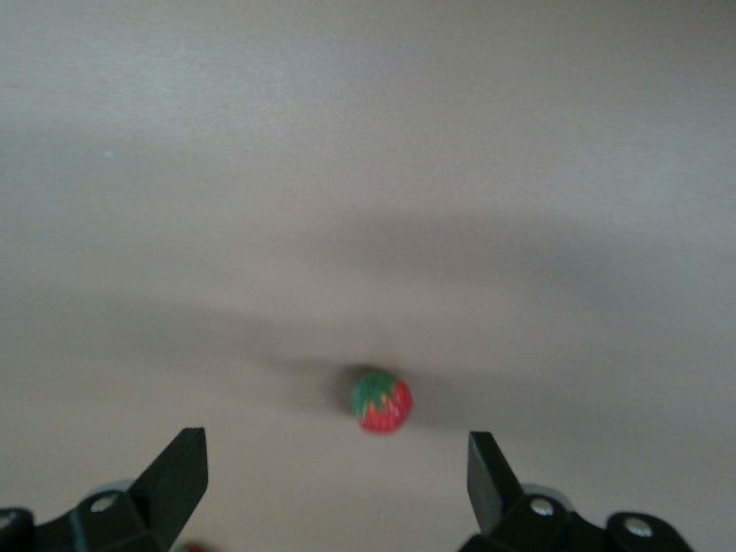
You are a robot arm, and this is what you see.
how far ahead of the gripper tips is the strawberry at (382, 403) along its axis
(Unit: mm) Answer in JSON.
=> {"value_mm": 60}
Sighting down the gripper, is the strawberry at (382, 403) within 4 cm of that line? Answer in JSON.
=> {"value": true}
